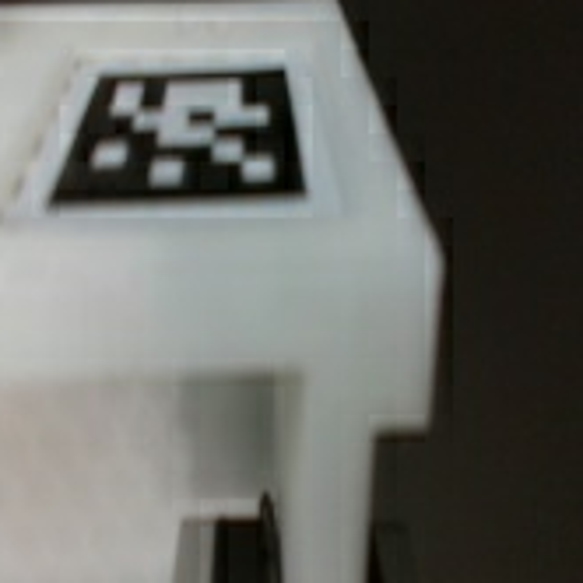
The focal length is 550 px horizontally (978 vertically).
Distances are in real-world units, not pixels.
So how far is the spot at pixel (x=451, y=114) from the spot at pixel (x=518, y=426)? Estimated: 63 millimetres.
How far into the scene is the spot at pixel (x=567, y=163), counting from the camera? 159 millimetres, roughly.
What's the z-distance of the spot at pixel (x=535, y=57) from the camera? The depth is 151 millimetres.
